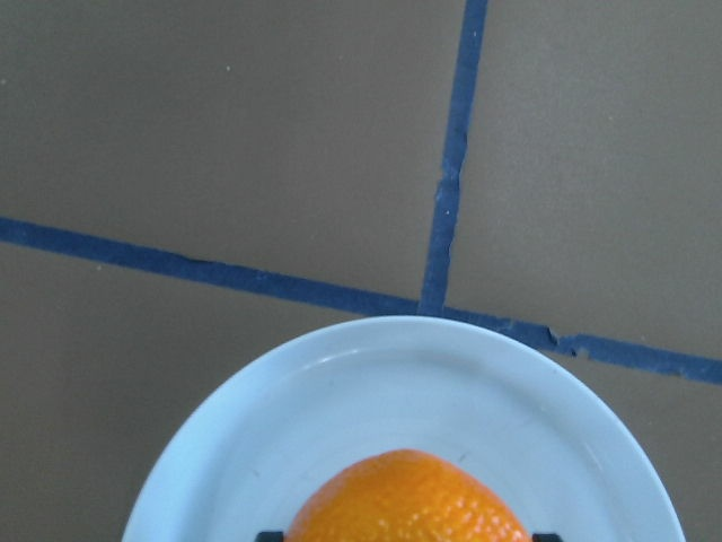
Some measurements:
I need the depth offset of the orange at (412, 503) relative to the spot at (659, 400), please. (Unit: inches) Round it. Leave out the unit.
-2
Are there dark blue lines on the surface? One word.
Yes
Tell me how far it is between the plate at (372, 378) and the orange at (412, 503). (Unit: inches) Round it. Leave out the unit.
2
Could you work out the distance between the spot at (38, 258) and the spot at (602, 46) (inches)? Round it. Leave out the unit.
10
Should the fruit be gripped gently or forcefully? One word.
Gently
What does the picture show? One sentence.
An orange, partly cut off by the bottom edge of the photo, sits on a pale plate on a brownish-grey tiled surface with dark blue lines between the tiles.
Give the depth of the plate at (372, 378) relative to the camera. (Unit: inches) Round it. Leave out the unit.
8
